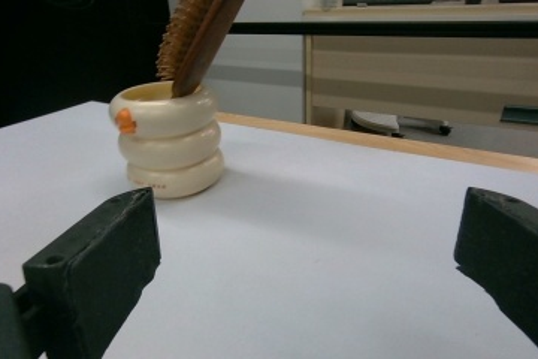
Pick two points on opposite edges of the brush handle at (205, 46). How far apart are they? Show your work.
Physical span: about 2.2 cm
Opposite edges: (192, 40), (215, 52)
Span in pixels = sqrt((215 - 192)^2 + (52 - 40)^2) = 26 px
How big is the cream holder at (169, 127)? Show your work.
Physical span: about 9.7 cm
Opposite edges: (120, 146), (221, 132)
Span in pixels = sqrt((221 - 120)^2 + (146 - 132)^2) = 102 px
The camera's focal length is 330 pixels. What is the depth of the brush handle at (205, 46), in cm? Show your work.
Distance = focal length * physical span / span in pixels = 330 * 2.2 / 26 = 27.9 cm
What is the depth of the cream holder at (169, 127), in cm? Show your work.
Distance = focal length * physical span / span in pixels = 330 * 9.7 / 102 = 31.4 cm
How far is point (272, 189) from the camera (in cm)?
33.9
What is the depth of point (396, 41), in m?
1.250
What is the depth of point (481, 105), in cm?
122.3
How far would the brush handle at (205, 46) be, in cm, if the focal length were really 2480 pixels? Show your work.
Distance = focal length * physical span / span in pixels = 2480 * 2.2 / 26 = 209.8 cm
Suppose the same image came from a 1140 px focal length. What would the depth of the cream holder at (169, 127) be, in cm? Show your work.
Distance = focal length * physical span / span in pixels = 1140 * 9.7 / 102 = 108.4 cm
